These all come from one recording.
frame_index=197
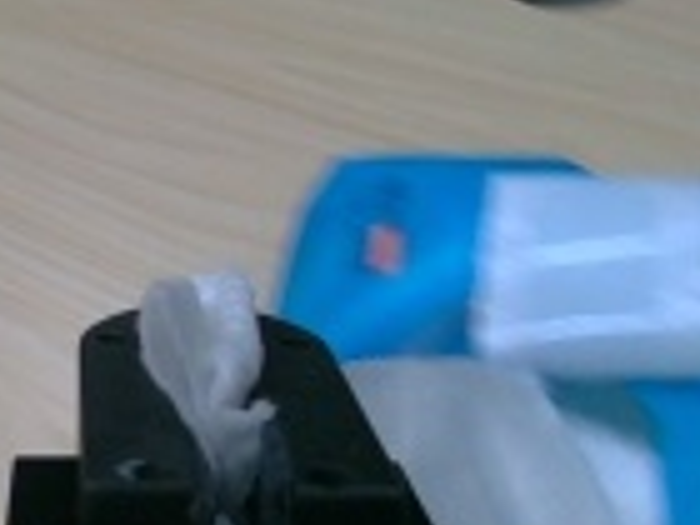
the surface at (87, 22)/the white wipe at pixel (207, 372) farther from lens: the surface at (87, 22)
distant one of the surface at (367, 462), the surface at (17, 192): the surface at (17, 192)
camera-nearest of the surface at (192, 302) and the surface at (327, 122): the surface at (192, 302)
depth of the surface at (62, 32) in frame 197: 41 centimetres
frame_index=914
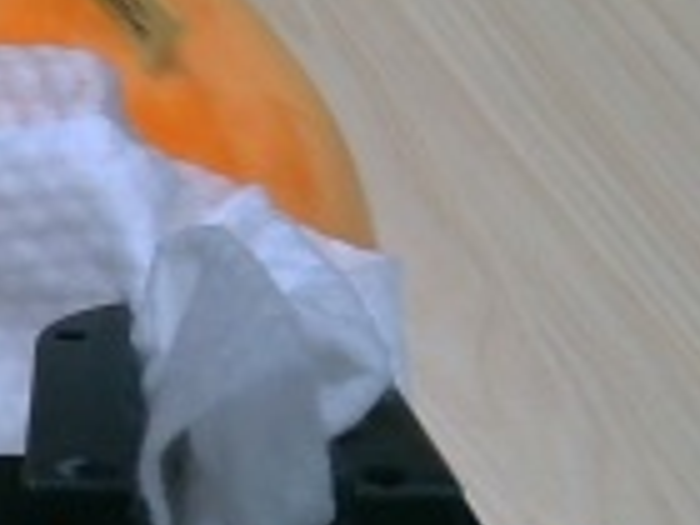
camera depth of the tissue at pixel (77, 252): 10 centimetres
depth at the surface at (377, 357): 9 centimetres
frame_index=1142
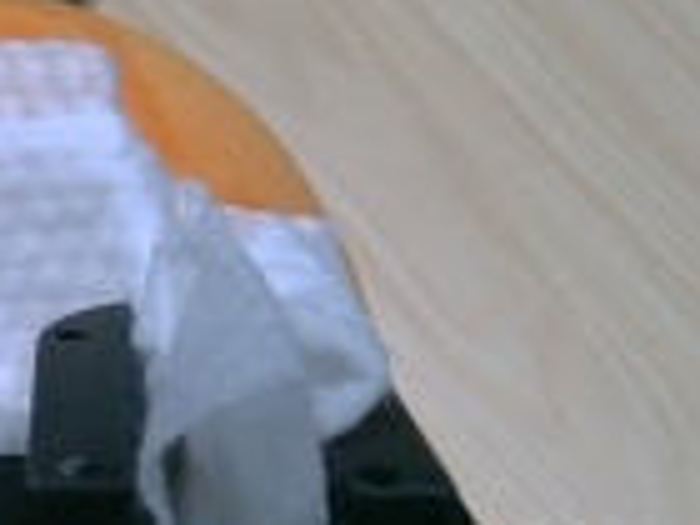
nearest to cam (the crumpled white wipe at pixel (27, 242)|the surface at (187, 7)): the crumpled white wipe at pixel (27, 242)
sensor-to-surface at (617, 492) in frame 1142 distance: 25 centimetres
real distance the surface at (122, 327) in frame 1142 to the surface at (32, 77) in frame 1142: 4 centimetres
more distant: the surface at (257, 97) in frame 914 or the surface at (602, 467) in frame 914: the surface at (602, 467) in frame 914
